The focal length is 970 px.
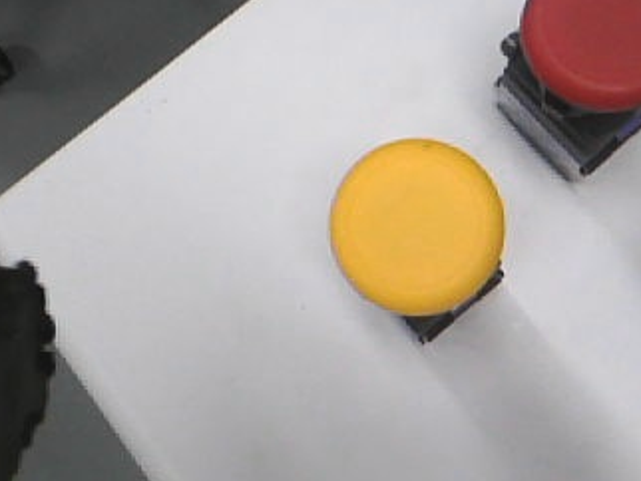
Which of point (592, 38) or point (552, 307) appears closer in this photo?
point (592, 38)

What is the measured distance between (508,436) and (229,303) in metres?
0.089

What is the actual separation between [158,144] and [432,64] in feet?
0.299

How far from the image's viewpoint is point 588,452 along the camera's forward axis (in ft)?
0.928

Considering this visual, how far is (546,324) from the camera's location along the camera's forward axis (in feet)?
0.945

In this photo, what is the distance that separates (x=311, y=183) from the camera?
30.4 cm

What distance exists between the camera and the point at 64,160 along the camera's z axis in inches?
12.41

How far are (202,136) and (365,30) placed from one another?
63 millimetres

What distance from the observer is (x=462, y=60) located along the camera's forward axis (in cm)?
30.5

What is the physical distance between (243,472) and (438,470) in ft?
0.181

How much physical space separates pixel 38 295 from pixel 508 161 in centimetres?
21.0

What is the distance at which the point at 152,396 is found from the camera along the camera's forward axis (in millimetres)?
298

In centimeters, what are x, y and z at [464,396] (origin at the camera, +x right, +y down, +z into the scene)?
(4.2, 4.4, 28.8)

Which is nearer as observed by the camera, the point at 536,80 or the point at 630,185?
the point at 536,80

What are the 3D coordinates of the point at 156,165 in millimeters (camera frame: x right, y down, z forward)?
(-52, -24, 311)

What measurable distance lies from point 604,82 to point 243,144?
12.0 cm

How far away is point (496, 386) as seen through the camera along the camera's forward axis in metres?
0.287

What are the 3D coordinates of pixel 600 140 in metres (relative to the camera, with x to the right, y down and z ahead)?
(0.077, -0.027, 0.264)

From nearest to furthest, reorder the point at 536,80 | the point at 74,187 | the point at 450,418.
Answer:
the point at 536,80 < the point at 450,418 < the point at 74,187

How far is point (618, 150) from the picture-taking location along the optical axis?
0.961 feet

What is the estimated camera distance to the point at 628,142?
29.4cm

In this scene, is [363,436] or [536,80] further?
[363,436]

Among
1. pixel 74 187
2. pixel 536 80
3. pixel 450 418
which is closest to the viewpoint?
pixel 536 80
